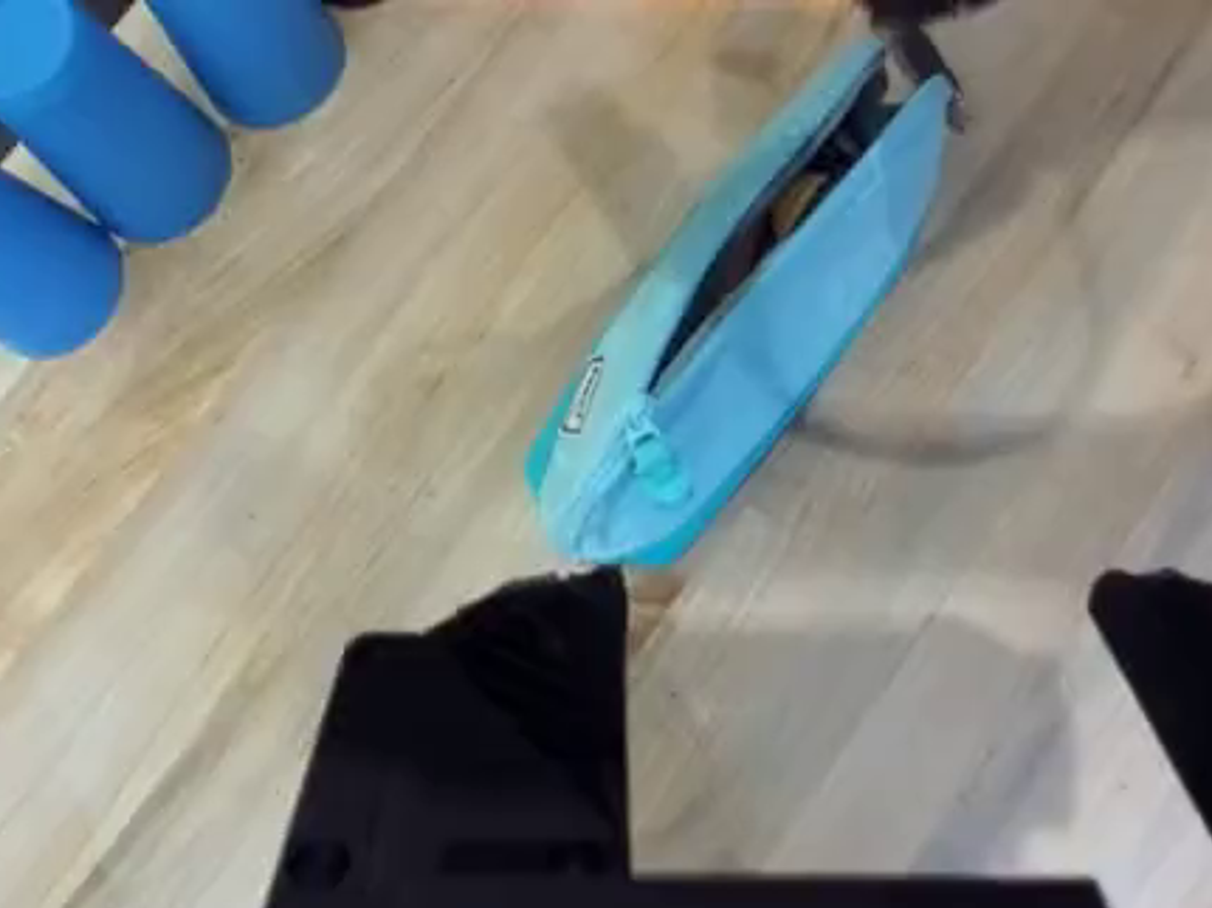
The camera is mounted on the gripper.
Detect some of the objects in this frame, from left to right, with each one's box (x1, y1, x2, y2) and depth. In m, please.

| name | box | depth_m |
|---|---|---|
| blue plastic cup | [149, 0, 347, 127] | 0.469 |
| light blue pencil case | [527, 39, 953, 567] | 0.357 |

